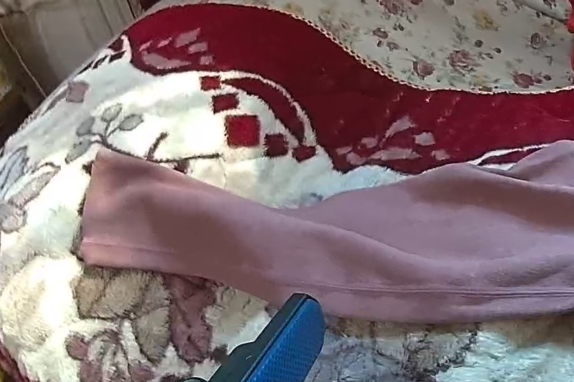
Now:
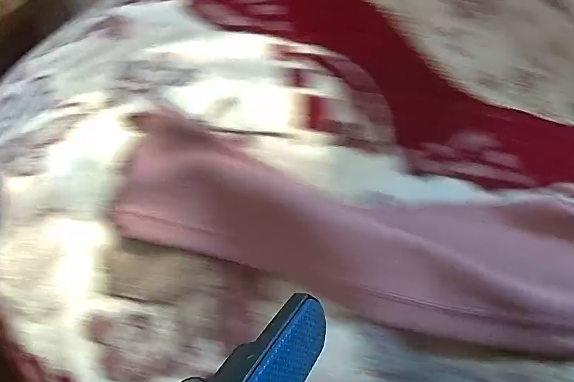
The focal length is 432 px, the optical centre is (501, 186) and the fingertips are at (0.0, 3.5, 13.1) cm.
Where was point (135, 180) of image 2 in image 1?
[92, 216]
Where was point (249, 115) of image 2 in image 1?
[182, 144]
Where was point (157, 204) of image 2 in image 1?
[110, 234]
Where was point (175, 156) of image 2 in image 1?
[121, 190]
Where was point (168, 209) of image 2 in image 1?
[119, 236]
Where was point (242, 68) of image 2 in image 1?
[175, 104]
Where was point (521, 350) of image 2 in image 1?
[432, 323]
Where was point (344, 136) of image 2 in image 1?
[269, 147]
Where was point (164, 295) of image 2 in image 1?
[124, 311]
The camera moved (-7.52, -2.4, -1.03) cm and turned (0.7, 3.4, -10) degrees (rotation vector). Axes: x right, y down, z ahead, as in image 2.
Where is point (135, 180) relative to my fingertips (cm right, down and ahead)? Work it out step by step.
Match in image 1: (92, 216)
Lens distortion: too large to triangulate
Depth by eye ~ 19.5 cm
Right of the camera ~ -22.5 cm
Down from the camera ~ -0.4 cm
Offset = (right, down, depth) - fingertips = (-22.5, -0.4, 19.5) - (0.0, 3.5, 13.1) = (-22.5, -3.9, 6.4) cm
If I closed now, would that point be between the fingertips? no
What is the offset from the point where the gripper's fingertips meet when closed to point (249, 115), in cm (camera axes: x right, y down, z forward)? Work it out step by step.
Match in image 1: (182, 144)
Lens distortion: too large to triangulate
Depth by eye ~ 26.1 cm
Right of the camera ~ -17.6 cm
Down from the camera ~ -4.9 cm
Offset = (right, down, depth) - fingertips = (-17.6, -4.9, 26.1) - (0.0, 3.5, 13.1) = (-17.6, -8.4, 13.0) cm
If I closed now, would that point be between the fingertips? no
